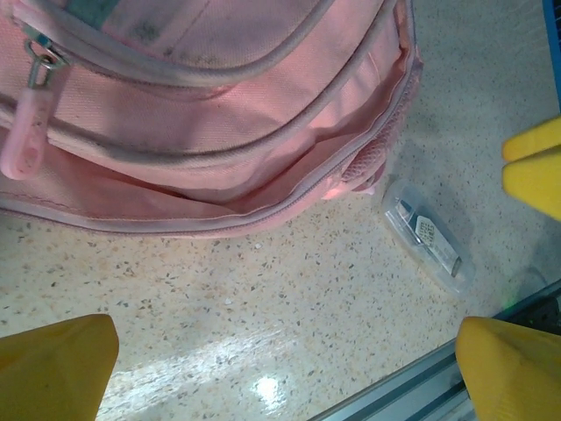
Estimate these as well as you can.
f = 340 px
viewer distance to the spot at pixel x=70, y=203: 5.2 in.
the packet at x=429, y=237 z-depth: 11.8 in.
the bag at x=220, y=114 → the packet at x=429, y=237 length: 9.3 in.
depth reading for the spot at pixel x=390, y=292: 11.6 in.
measured depth of the spot at pixel x=411, y=295: 12.1 in.
range to the spot at pixel x=228, y=111: 5.4 in.
the spot at pixel x=228, y=111 / the spot at pixel x=394, y=190 distance: 8.3 in.
the bag at x=220, y=114 camera depth: 5.3 in.
